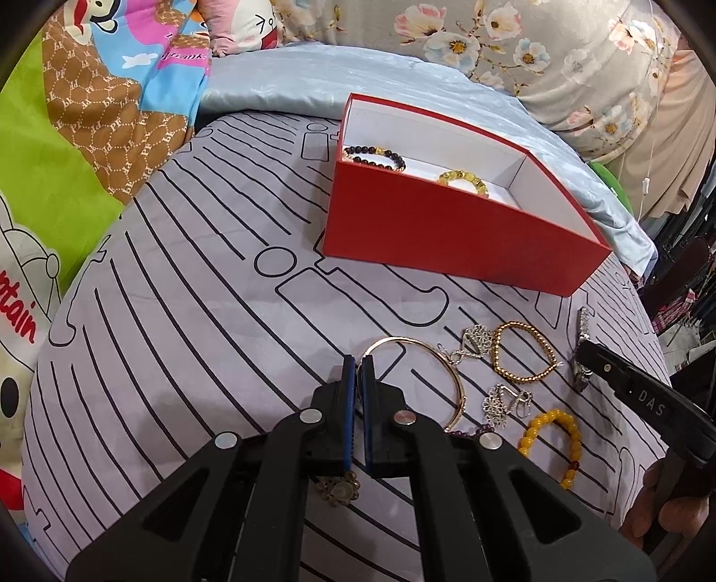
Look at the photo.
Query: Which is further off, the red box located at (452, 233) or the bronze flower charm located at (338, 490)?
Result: The red box
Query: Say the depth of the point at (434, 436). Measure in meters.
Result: 0.067 meters
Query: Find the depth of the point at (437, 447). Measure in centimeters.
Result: 6.2 centimeters
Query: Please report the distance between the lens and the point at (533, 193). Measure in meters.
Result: 0.264 meters
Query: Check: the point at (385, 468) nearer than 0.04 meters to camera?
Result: No
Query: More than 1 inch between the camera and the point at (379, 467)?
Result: Yes
